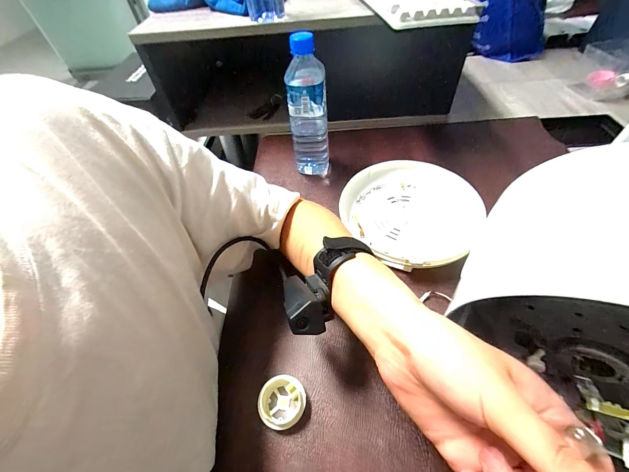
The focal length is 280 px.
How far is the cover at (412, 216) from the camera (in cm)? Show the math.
Endpoints: (338, 213), (486, 213)
Physical size ≈ 22.2 cm
Size in the image = 486 - 338 = 148 px
Depth = focal length × physical size / size in the image = 280 × 22.2 / 148 = 42.0 cm
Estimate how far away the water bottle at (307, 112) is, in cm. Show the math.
Endpoints: (302, 31), (309, 175)
Physical size ≈ 23.3 cm
Size in the image = √((309 - 302)² + (175 - 31)²) = 144 px
Depth = focal length × physical size / size in the image = 280 × 23.3 / 144 = 45.3 cm
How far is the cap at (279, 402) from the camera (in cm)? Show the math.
Endpoints: (281, 374), (281, 431)
Physical size ≈ 5.9 cm
Size in the image = 431 - 374 = 57 px
Depth = focal length × physical size / size in the image = 280 × 5.9 / 57 = 29.0 cm
